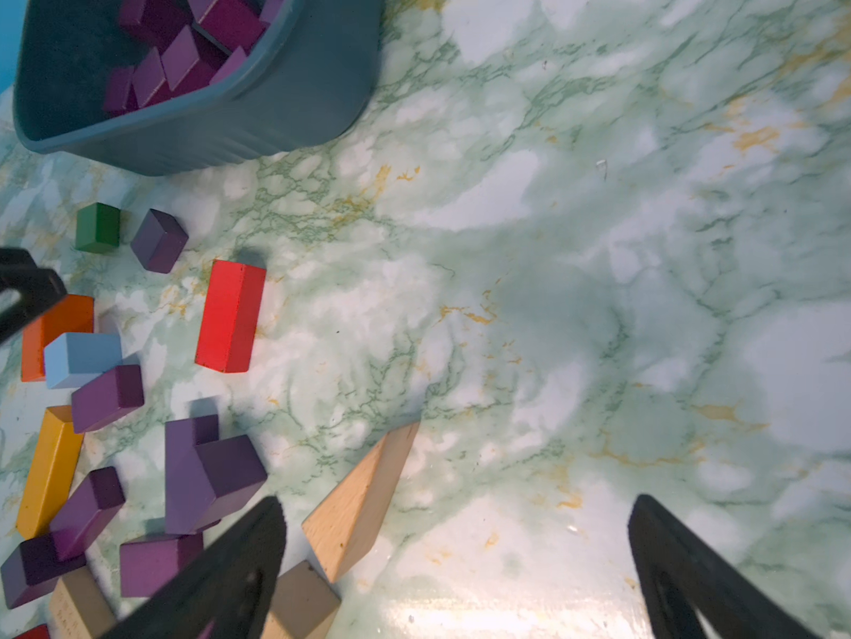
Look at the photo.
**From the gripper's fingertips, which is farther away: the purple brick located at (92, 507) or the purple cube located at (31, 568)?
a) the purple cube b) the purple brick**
a)

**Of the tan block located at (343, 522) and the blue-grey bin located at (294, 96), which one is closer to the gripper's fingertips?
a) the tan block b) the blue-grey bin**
a)

